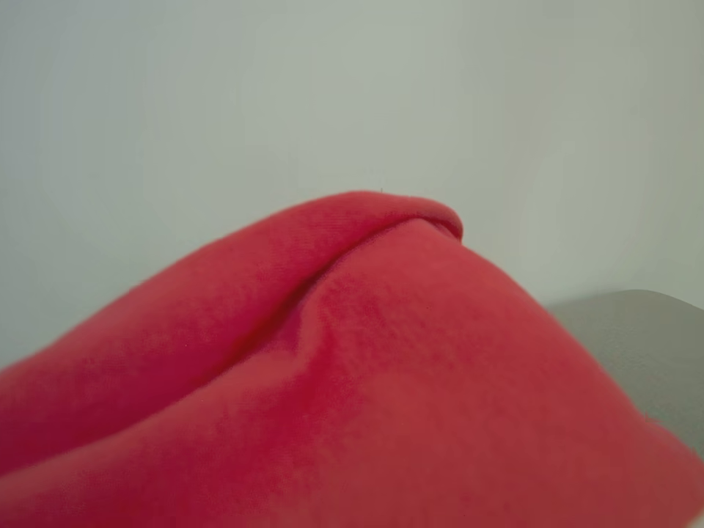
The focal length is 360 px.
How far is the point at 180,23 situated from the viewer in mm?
336

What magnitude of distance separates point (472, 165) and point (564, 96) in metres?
0.172

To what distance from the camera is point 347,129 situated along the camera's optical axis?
441 mm

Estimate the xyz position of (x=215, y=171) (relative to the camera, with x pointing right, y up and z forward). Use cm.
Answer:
(-15.3, 10.3, 41.0)

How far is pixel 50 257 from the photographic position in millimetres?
388

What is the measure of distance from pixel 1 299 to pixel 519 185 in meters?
0.693

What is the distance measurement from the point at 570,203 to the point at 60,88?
711 millimetres

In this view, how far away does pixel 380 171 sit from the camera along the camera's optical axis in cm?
48.1

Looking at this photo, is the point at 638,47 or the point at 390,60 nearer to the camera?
the point at 390,60

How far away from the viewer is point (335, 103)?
0.422 meters

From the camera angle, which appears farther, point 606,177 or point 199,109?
point 606,177

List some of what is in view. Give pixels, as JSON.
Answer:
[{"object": "seat", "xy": [702, 367]}]

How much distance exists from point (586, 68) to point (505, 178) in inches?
7.51

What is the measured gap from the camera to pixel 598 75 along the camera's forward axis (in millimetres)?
518

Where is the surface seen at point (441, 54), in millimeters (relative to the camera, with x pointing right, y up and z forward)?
(110, 258, 437)

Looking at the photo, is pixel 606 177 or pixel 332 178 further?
pixel 606 177

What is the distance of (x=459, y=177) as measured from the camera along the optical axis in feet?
1.733

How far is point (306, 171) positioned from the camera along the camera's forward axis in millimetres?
447
